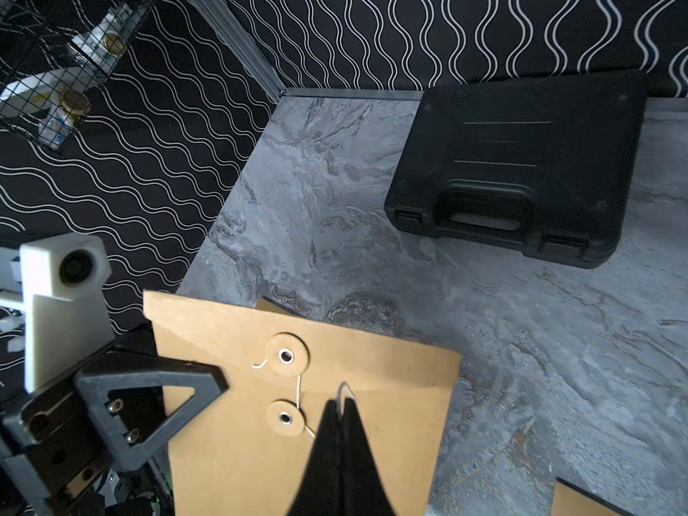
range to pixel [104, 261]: 18 cm
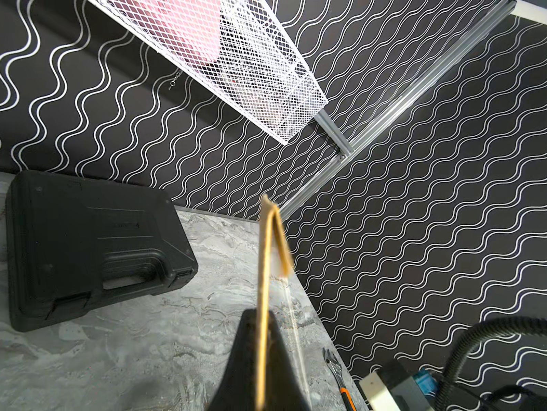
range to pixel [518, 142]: 60 cm
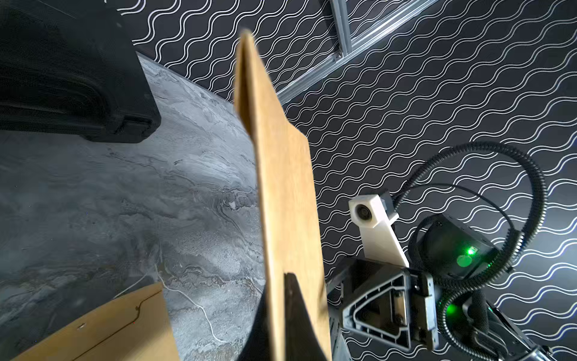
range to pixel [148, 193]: 29 cm
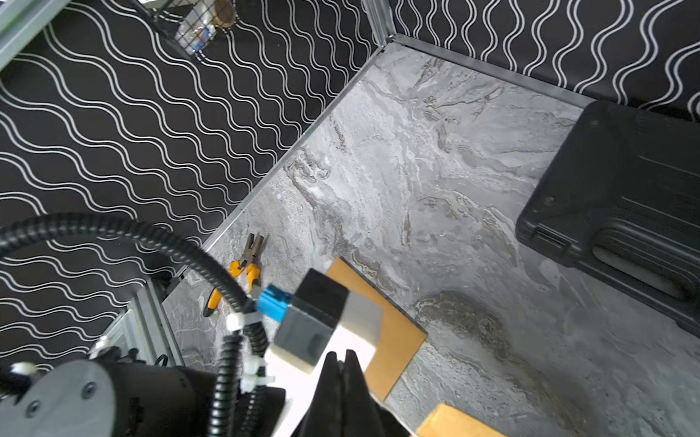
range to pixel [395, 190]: 50 cm
